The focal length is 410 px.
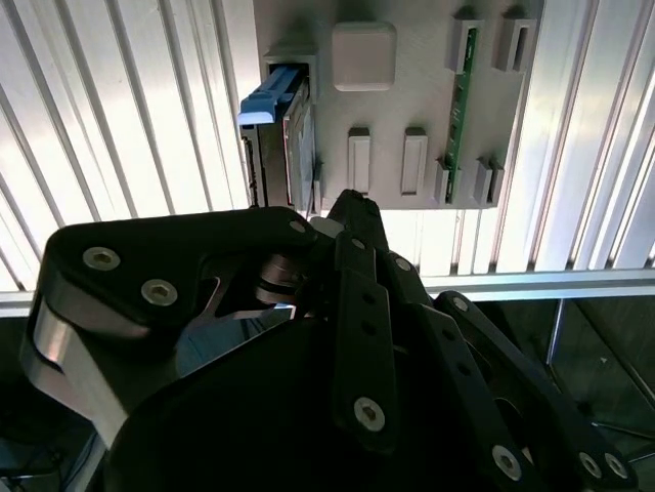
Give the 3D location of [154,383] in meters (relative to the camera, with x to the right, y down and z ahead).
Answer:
(-0.031, 0.025, 0.071)

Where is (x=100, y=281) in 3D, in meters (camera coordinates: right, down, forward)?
(-0.041, 0.007, 0.073)

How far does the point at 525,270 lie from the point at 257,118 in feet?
1.132

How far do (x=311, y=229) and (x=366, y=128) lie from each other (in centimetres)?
24.2

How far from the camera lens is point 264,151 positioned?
0.201 meters

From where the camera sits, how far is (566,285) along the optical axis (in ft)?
1.406

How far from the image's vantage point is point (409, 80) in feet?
1.041

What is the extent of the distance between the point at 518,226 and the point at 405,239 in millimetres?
109

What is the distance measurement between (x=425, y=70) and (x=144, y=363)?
1.006 feet

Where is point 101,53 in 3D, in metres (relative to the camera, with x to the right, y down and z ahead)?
(-0.180, -0.152, 0.321)

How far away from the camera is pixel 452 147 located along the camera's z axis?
335 mm

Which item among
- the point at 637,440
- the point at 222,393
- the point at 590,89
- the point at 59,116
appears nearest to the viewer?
the point at 222,393

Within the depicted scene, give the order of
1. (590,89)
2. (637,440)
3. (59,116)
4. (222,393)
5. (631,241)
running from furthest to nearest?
(637,440), (631,241), (59,116), (590,89), (222,393)

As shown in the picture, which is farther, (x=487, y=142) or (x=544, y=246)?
(x=544, y=246)

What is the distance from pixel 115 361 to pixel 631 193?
44.3cm

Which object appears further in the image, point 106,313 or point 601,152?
point 601,152

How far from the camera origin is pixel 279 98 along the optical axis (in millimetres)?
204

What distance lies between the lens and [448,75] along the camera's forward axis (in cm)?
31.5

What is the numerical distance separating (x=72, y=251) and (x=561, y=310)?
5.391 feet

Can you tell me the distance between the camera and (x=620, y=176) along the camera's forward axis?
0.362 meters

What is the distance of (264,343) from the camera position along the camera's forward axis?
8.2 centimetres

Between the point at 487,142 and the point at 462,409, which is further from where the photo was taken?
the point at 487,142

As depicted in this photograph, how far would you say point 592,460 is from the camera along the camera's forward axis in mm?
77
